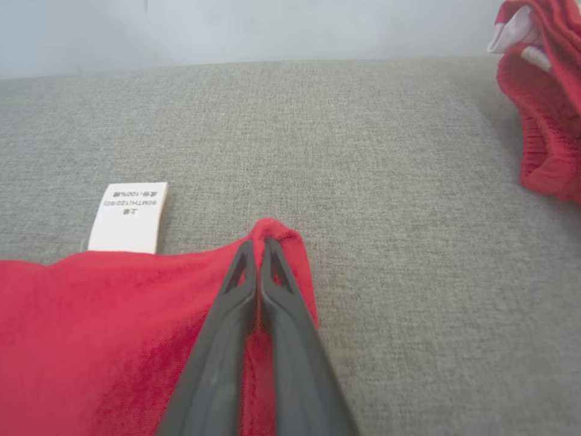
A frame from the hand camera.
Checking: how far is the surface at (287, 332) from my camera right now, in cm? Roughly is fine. 7 centimeters
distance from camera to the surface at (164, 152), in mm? 158 millimeters
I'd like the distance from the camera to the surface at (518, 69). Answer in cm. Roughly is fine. 16 centimeters
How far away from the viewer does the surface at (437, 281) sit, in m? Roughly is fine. 0.11 meters
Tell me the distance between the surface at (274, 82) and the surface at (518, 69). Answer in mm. 135 millimeters
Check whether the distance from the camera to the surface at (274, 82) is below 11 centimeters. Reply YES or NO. NO
